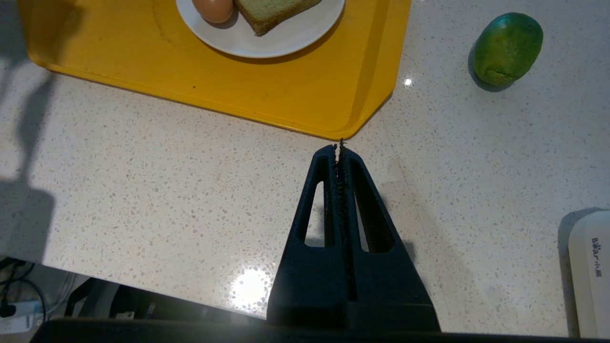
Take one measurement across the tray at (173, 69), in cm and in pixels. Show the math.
Physical size: about 36.9 cm
Edge pixels: (50, 69), (397, 69)
Size in the image = 397 - 50 = 347 px
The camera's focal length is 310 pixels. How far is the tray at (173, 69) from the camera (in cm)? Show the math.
Depth = focal length * physical size / size in the image = 310 * 36.9 / 347 = 33.0 cm
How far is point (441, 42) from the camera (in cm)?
36.5
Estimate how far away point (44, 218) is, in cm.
30.7
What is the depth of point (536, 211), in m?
0.322
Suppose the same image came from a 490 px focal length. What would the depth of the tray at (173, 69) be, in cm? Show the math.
Depth = focal length * physical size / size in the image = 490 * 36.9 / 347 = 52.1 cm
